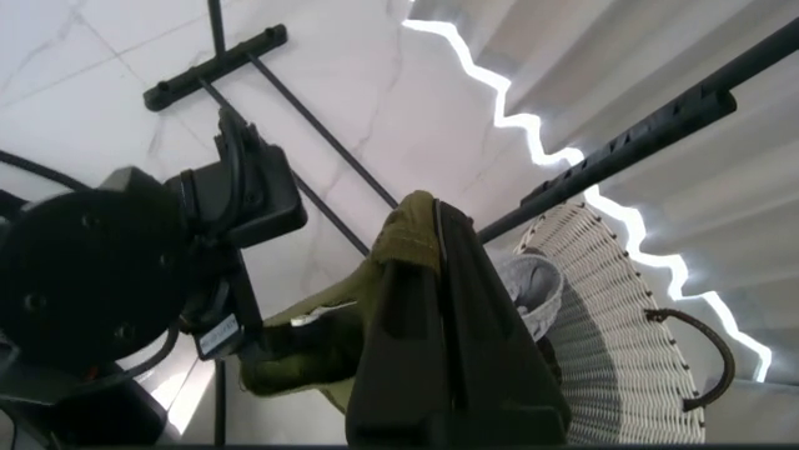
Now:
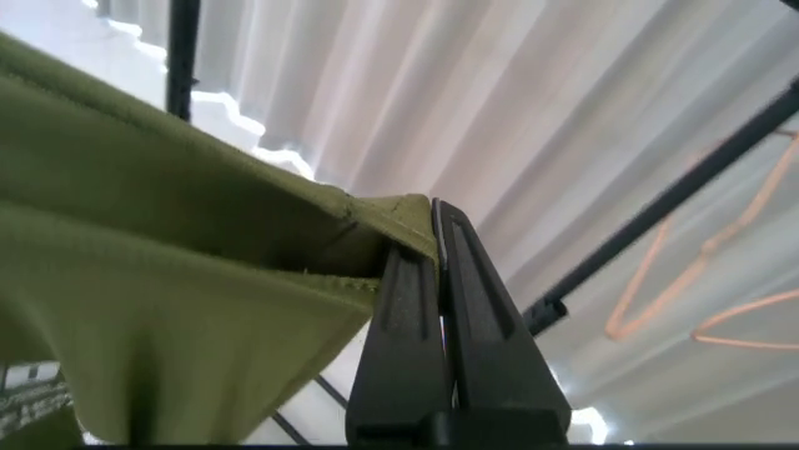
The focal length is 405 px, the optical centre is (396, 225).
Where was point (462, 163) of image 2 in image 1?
out of view
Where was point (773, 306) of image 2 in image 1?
out of view
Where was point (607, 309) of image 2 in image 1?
[734, 148]
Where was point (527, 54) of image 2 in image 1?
out of view
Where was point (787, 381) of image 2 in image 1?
out of view
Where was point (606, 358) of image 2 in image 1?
[711, 205]
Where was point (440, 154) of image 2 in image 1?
out of view
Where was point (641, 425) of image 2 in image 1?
[727, 280]
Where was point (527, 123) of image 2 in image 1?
out of view
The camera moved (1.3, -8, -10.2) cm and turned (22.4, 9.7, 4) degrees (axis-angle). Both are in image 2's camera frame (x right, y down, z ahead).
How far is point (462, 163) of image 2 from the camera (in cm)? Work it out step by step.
Match in image 1: out of view, so can't triangulate
Depth ≈ 122.1 cm
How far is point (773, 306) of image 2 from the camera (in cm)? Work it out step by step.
Match in image 1: out of view, so can't triangulate
Depth ≈ 97.2 cm
